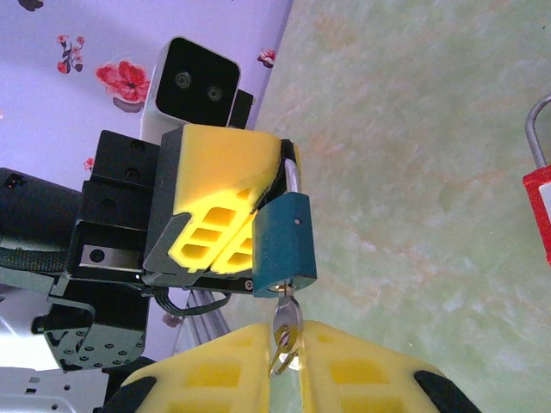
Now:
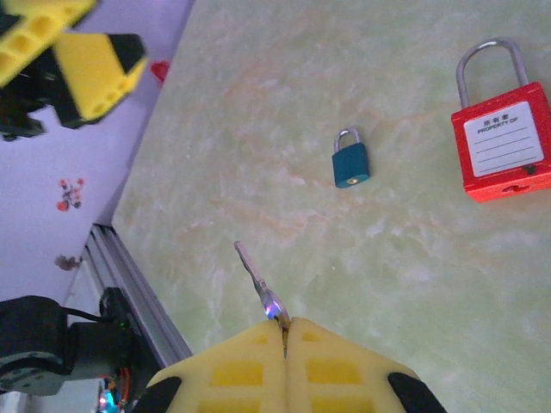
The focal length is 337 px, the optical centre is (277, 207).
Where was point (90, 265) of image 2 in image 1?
[191, 322]
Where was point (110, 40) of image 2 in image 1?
moved
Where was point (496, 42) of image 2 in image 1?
out of view
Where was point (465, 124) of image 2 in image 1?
[540, 188]
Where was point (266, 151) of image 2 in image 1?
[337, 216]
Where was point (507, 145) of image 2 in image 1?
out of view
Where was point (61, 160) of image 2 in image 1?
hidden
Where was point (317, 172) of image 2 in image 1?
[386, 238]
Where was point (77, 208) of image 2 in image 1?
hidden
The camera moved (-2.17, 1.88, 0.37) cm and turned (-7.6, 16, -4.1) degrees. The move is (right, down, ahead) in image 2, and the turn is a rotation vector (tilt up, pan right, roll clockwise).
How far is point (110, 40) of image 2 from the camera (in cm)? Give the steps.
Same point in image 1: it moved, so can't triangulate
Estimated depth ≈ 21.8 cm
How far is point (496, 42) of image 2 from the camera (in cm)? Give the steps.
Same point in image 1: out of view, so can't triangulate
Estimated depth ≈ 18.3 cm
